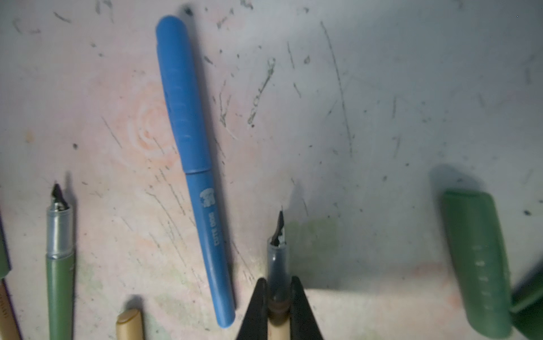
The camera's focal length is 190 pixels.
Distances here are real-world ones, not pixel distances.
### Straight-line distance, point (403, 277) to point (204, 72)? Roughly is fine. Tell me briefly.
Close to 13 cm.

### If you measured straight from point (493, 264) to point (435, 285) with a ruler, what would you get? Roughly is fine. Answer in a sentence.
I'd say 2 cm.

### For this image, determine the depth of point (204, 72). Roughly is fine. Answer in a sentence.
The depth is 9 cm.

### depth of point (72, 21)
Roughly is fine. Tell me briefly.
Close to 10 cm.

### Depth of point (493, 264) from the viewer? Roughly is fine. Tell me briefly.
7 cm or so.

